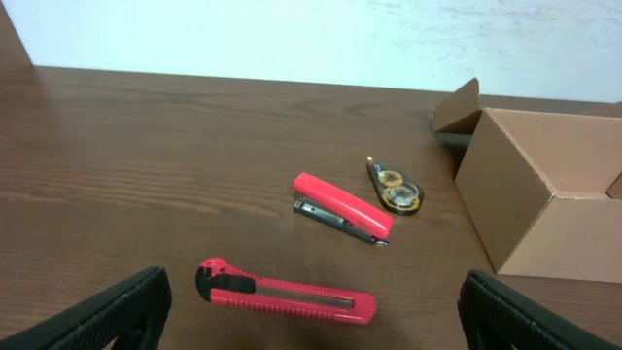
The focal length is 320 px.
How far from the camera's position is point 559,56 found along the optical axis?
55.0 centimetres

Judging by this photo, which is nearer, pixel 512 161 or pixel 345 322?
pixel 345 322

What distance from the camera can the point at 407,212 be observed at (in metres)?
0.334

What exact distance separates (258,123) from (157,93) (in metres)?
0.200

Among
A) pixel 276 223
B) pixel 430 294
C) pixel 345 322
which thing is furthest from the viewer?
pixel 276 223

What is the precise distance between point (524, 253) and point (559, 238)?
0.028 m

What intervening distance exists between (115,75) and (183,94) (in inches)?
6.47

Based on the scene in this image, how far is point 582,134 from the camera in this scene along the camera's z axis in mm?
336

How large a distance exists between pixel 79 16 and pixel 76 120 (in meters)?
0.221

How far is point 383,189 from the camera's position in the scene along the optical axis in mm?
351

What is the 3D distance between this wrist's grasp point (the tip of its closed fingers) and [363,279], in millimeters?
192

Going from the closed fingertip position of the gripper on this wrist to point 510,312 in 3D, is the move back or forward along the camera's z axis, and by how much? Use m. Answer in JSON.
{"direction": "back", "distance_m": 0.022}

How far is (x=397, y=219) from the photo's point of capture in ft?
1.087

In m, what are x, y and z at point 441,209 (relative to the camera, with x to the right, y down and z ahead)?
(0.141, 0.037, 0.347)

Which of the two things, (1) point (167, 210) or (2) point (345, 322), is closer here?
(2) point (345, 322)

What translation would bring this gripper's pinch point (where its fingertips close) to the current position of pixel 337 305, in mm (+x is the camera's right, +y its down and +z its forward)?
(20, 67, 148)

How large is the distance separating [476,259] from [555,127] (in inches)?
6.73

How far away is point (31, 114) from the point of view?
18.02 inches

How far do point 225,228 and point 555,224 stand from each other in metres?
0.281

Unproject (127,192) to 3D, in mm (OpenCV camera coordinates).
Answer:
(-201, 18, 340)

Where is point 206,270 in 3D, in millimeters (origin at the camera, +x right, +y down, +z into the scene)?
(-88, 78, 257)

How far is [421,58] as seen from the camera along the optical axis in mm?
562

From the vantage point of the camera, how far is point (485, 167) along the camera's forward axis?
12.35 inches

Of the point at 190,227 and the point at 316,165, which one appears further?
the point at 316,165

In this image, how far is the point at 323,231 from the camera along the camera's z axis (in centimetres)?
31.2

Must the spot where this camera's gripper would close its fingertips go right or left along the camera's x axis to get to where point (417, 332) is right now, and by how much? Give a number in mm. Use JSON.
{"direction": "right", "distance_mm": 80}

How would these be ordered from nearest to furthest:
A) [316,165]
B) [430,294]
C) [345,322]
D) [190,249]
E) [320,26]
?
[345,322] < [430,294] < [190,249] < [316,165] < [320,26]
